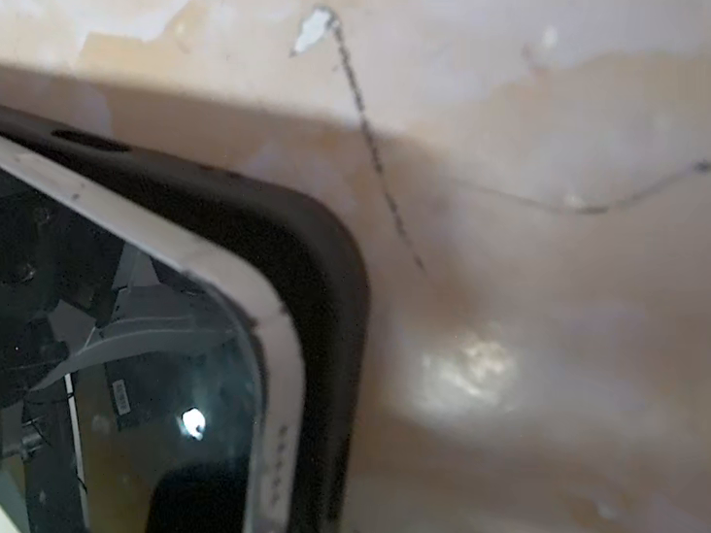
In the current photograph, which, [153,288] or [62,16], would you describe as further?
[62,16]

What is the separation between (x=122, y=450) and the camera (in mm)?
98

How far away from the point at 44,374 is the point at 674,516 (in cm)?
9.0

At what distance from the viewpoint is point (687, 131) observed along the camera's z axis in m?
0.073

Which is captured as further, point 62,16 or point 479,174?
point 62,16

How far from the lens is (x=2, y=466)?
127 mm

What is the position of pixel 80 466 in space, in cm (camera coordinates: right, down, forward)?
(-4.7, 3.2, 10.7)

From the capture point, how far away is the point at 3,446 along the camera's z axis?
0.409 ft

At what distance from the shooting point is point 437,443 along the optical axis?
96mm

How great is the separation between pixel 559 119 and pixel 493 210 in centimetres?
1.2

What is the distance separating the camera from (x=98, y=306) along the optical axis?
9.4 centimetres

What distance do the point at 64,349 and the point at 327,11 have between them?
66 mm

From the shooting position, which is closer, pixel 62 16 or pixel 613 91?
pixel 613 91

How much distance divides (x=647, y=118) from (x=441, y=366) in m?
0.037

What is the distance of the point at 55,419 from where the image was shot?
0.109 meters

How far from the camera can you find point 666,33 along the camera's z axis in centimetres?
7.1

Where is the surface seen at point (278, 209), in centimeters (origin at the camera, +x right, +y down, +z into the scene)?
(-1.2, -0.8, 9.3)

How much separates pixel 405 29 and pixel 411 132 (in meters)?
0.012

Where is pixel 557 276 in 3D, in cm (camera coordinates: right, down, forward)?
(2.1, 0.0, 8.3)

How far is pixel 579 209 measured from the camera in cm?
8.0

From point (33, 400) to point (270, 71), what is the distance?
0.072m
